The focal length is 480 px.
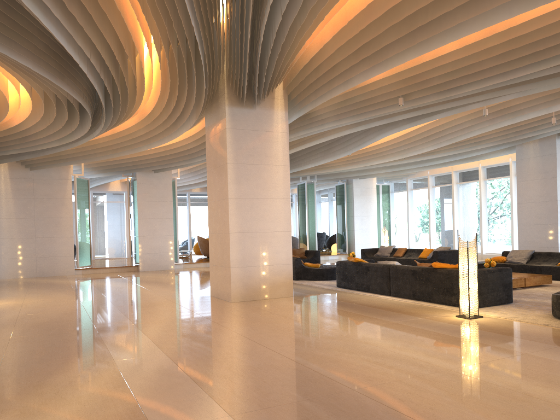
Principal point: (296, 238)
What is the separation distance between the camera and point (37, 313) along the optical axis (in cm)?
814

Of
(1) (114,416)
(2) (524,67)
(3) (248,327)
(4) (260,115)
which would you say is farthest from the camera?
(4) (260,115)

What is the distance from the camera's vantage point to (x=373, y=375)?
410 cm

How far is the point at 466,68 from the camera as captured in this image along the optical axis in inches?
305

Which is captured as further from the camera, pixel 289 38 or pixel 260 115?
pixel 260 115

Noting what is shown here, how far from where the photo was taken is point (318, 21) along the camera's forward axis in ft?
20.8

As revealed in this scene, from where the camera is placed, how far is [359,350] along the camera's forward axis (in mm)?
4969

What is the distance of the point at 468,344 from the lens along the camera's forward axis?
16.7 ft

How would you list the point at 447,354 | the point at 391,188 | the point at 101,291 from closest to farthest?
the point at 447,354 → the point at 101,291 → the point at 391,188

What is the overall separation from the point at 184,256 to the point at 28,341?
18.7 metres

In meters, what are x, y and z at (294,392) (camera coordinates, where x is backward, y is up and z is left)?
(-3.70, -1.18, 0.02)

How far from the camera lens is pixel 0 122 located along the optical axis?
1099 centimetres

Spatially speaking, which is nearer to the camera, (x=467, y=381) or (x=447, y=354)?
(x=467, y=381)

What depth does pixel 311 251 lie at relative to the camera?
16.8 m

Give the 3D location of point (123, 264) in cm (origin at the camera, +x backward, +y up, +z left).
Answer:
(-1819, -101, 651)

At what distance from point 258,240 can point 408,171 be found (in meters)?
11.9

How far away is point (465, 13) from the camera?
5518 millimetres

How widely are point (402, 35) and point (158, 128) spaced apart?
706 centimetres

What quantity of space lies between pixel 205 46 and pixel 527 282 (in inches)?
284

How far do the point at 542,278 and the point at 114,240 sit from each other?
20.1 meters

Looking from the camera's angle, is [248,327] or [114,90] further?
[114,90]

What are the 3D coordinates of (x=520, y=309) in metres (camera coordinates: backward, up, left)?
(-7.00, -1.04, -3.23)

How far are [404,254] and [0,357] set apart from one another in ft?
41.5
